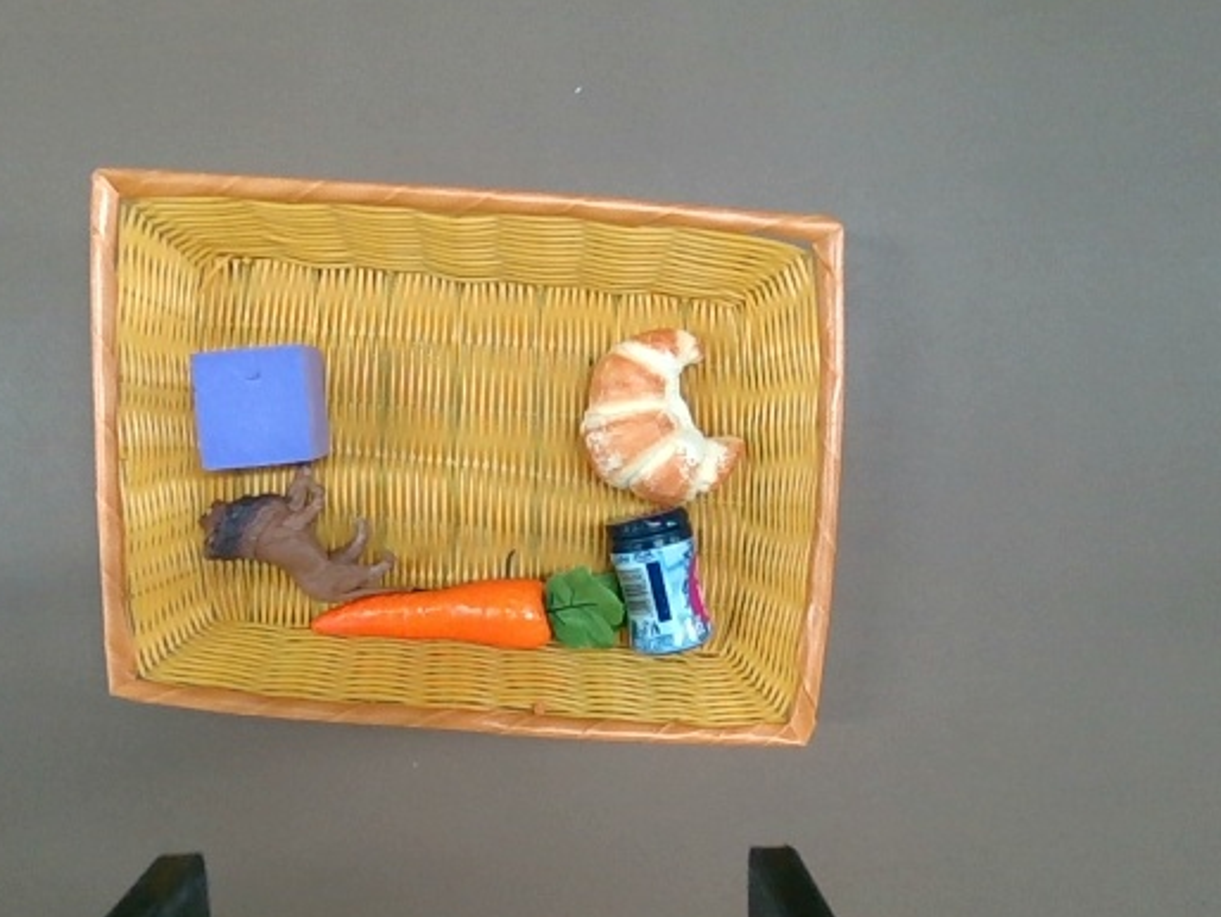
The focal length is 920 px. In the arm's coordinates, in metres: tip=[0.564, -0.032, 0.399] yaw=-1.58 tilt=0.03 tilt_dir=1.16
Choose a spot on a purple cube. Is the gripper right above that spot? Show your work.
Purple cube: pixel (260, 395)
Going straight down, the gripper lands at: (536, 560)
Gap right in the image ≈ -0.142 m
Gap up in the image ≈ 0.098 m
Image right, in the arm's axes = (cos(yaw), sin(yaw)) = (cos(-1.58), sin(-1.58)) = (-0.009, -1.000)
Image up, in the arm's axes = (-sin(yaw), cos(yaw)) = (1.000, -0.009)
Move = gap right × image right + gap up × image up = -0.142 × (-0.009, -1.000) + 0.098 × (1.000, -0.009) = (0.099, 0.141) m
Target = tip + move = (0.564, -0.032) + (0.099, 0.141) = (0.663, 0.109) m
Distance to move = √(0.099² + 0.141²) = 0.172 m
Lined up (within 0.02 m)? 0.172 ≥ 0.02, so no
